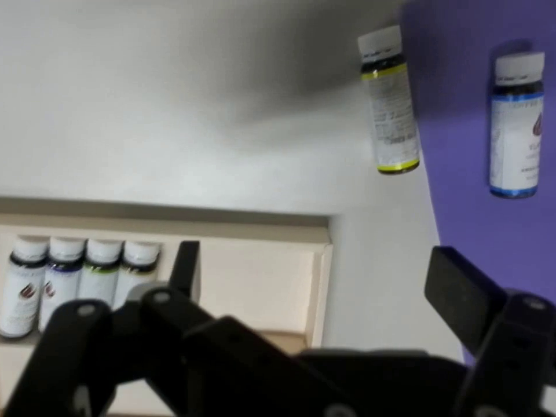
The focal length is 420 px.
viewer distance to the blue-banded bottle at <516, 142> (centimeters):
23.3
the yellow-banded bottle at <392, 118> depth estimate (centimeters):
23.5
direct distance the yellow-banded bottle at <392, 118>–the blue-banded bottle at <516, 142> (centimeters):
6.8
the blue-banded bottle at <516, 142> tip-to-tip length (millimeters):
79
